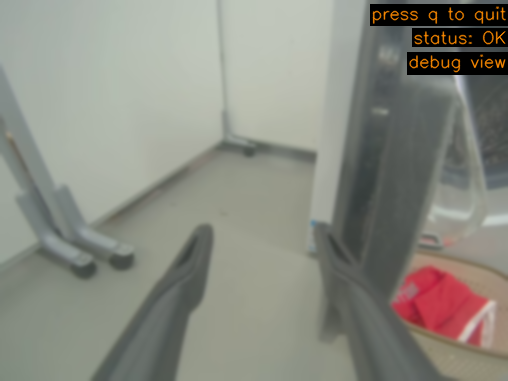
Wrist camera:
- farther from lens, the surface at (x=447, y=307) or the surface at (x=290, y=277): surface at (x=290, y=277)
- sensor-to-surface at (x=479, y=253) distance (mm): 539
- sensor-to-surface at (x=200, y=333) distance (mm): 519
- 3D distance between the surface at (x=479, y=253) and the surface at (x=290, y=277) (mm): 436
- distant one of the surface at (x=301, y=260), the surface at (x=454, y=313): surface at (x=301, y=260)
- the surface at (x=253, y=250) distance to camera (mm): 741
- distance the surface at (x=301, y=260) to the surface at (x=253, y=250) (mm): 142
